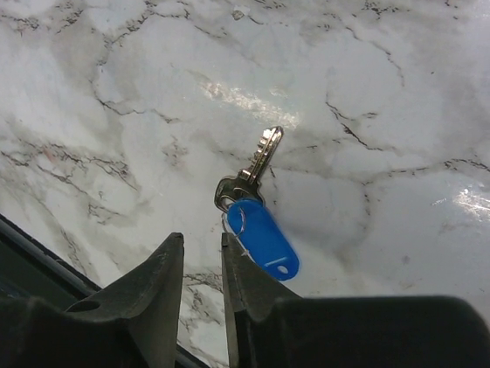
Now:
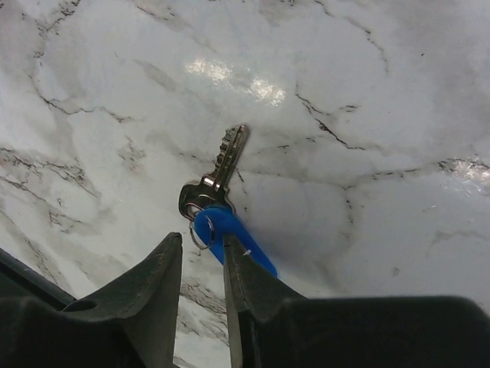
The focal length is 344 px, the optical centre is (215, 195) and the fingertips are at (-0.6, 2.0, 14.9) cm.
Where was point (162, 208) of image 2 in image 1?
[198, 200]
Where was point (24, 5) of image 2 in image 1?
[94, 21]
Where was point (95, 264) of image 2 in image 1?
[127, 254]
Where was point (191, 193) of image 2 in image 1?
[227, 186]
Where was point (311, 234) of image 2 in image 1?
[332, 225]
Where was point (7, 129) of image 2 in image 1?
[61, 127]
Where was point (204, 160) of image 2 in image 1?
[241, 158]
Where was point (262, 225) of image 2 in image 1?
[289, 216]
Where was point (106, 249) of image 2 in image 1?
[139, 240]
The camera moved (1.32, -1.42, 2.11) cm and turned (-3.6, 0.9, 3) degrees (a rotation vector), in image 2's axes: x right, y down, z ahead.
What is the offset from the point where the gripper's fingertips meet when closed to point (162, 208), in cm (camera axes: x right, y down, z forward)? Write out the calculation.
In image 1: (198, 200)
Lens distortion: small
Without the rotation = (198, 200) rotated by (3.6, -0.9, -3) degrees = (192, 179)
Disparity in x = 192 - 162 = 30 px
Pixels from centre = 192 - 215 = -23 px
Depth = (focal length * move right - pixels from centre * move ahead) / disparity = (344 * 1.32 - (-23) * 2.11) / 30 = (454.08 - (-48.53)) / 30 = 502.61 / 30 = 16.8 cm
Right of the camera = (x - centre x) * depth / focal length = (162 - 215) * 16.8 / 344 = -2.6 cm
Down from the camera = (y - centre y) * depth / focal length = (208 - 195) * 16.8 / 344 = 0.6 cm
From the fingertips = (right, down, depth) - fingertips = (-2.6, 0.6, 16.8) - (-0.6, 2.0, 14.9) = (-2.0, -1.4, 1.9) cm
Between the fingers? no
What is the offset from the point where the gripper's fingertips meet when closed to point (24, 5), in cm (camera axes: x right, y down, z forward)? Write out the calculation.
In image 1: (94, 21)
Lens distortion: small
Without the rotation = (94, 21) rotated by (3.6, -0.9, -3) degrees = (74, -1)
Disparity in x = 74 - 24 = 50 px
Pixels from centre = 74 - 215 = -141 px
Depth = (focal length * move right - pixels from centre * move ahead) / disparity = (344 * 1.32 - (-141) * 2.11) / 50 = (454.08 - (-297.51)) / 50 = 751.59 / 50 = 15.0 cm
Right of the camera ~ -8.5 cm
Down from the camera ~ -8.4 cm
From the fingertips = (right, down, depth) - fingertips = (-8.5, -8.4, 15.0) - (-0.6, 2.0, 14.9) = (-7.9, -10.4, 0.1) cm
Between the fingers? no
